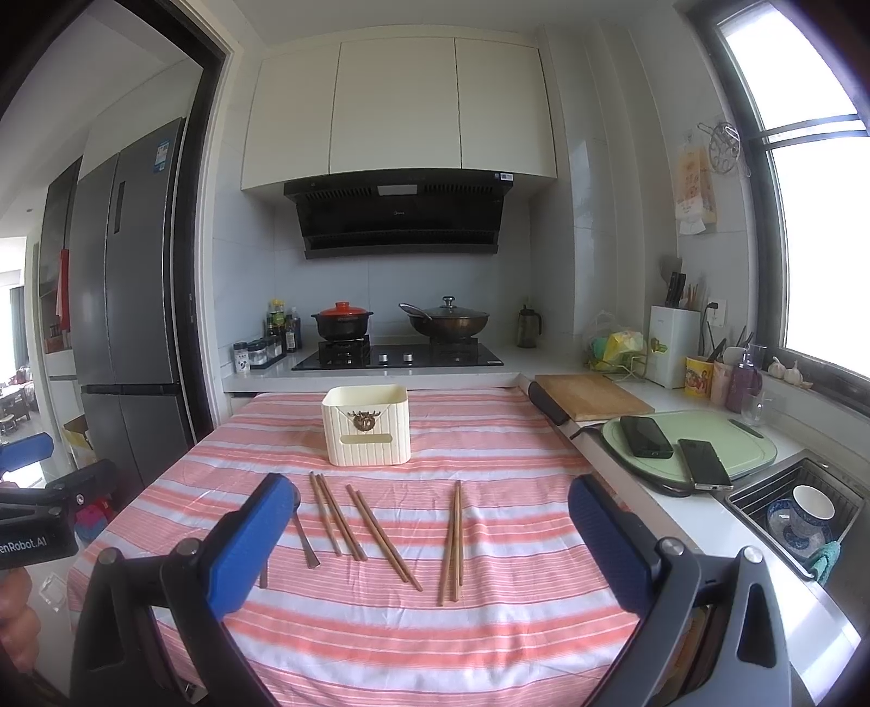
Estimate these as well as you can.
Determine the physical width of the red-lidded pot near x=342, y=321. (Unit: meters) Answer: 0.21
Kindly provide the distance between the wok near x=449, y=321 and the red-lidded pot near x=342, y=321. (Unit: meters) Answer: 0.41
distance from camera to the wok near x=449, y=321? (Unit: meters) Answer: 1.19
